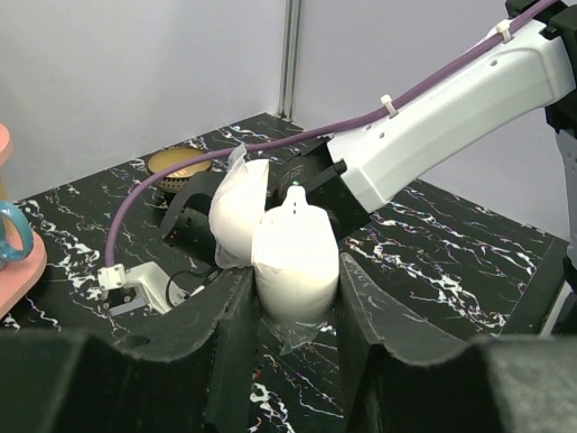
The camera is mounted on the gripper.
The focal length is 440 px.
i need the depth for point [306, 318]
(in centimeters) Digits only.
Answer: 12.1
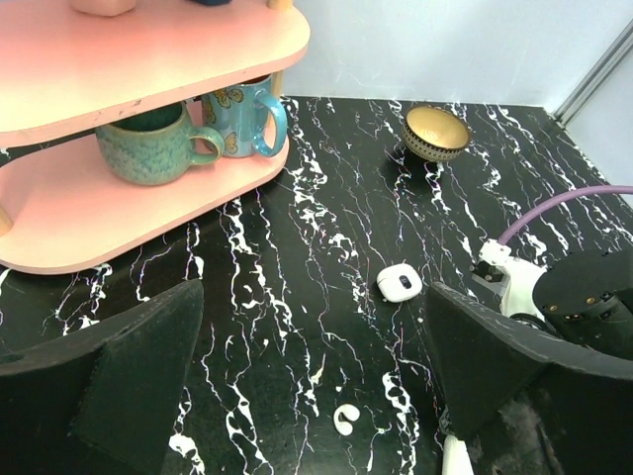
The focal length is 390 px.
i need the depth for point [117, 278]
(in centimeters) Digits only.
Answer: 42.2
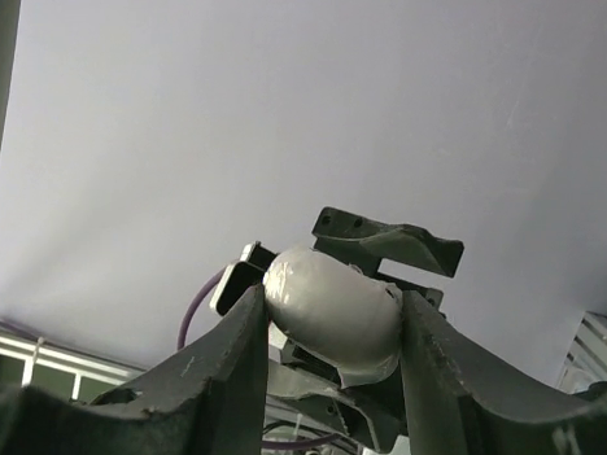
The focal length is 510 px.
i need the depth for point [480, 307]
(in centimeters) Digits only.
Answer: 75.3
